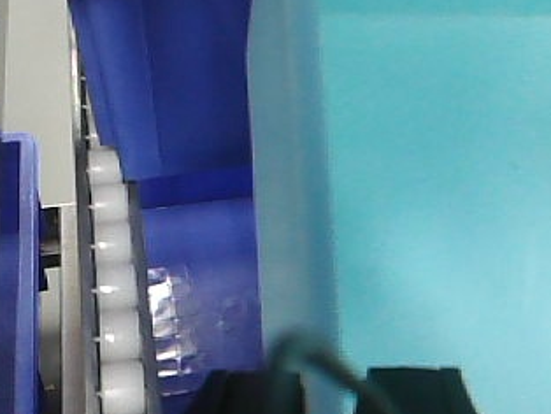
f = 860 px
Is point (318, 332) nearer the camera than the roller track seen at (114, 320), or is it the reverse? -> point (318, 332)
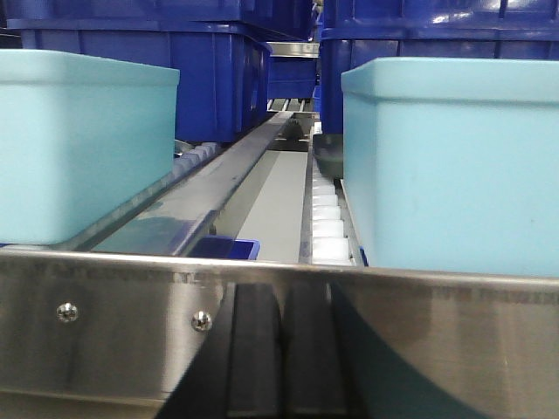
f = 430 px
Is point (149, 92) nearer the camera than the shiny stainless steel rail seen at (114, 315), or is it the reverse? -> shiny stainless steel rail seen at (114, 315)
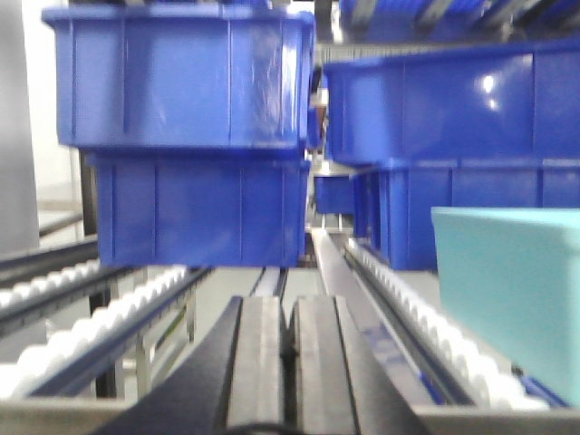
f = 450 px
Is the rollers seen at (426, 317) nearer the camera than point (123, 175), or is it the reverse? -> rollers seen at (426, 317)
